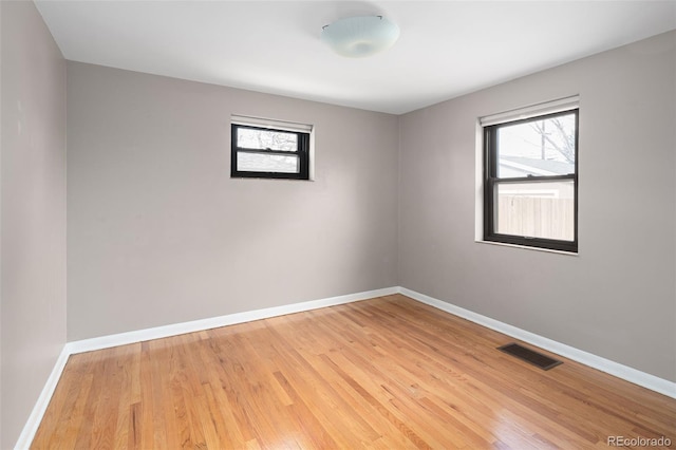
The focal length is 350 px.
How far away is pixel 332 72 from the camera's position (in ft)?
10.5

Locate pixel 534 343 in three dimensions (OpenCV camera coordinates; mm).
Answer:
(1799, 1085, 3184)

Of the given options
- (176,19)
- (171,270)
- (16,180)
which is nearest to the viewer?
(16,180)

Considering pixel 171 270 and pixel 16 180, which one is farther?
pixel 171 270

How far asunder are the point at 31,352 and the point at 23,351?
15cm

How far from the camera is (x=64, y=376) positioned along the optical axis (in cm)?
260

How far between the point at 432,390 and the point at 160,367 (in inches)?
82.5

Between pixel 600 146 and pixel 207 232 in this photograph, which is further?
pixel 207 232

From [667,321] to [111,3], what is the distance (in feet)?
13.7

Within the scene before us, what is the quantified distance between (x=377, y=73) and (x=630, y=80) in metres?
1.93

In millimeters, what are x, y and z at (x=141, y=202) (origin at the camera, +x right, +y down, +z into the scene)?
(-1827, -211, 3234)

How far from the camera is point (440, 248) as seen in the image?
422 centimetres

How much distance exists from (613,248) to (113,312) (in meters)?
4.21

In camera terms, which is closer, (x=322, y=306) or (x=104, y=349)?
(x=104, y=349)

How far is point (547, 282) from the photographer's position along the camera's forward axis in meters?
3.11

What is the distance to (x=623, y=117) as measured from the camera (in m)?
2.60

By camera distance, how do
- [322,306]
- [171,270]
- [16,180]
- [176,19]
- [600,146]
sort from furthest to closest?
[322,306], [171,270], [600,146], [176,19], [16,180]

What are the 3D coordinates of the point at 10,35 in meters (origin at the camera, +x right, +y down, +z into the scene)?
(-1.63, -0.94, 1.74)

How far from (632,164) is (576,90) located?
756 mm

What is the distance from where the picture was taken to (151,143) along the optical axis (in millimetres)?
3256

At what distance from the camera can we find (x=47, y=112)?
238 centimetres

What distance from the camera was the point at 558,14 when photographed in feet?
7.19

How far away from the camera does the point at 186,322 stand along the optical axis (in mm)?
3461
